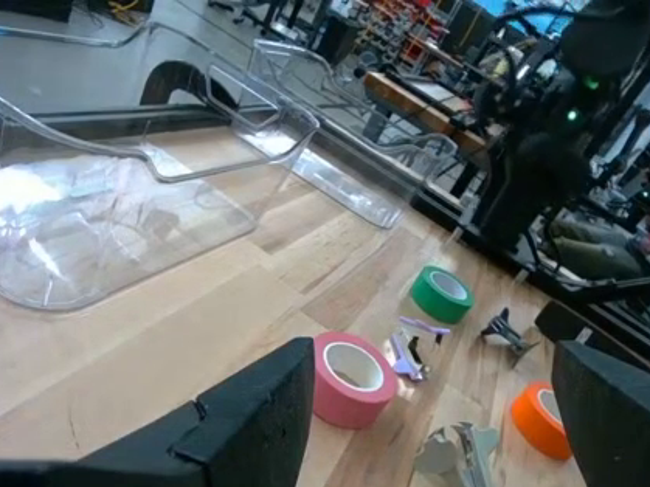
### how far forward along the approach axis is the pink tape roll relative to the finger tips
Still 19.0cm.

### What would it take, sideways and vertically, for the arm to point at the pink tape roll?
About 3.5cm left and 11.3cm down.

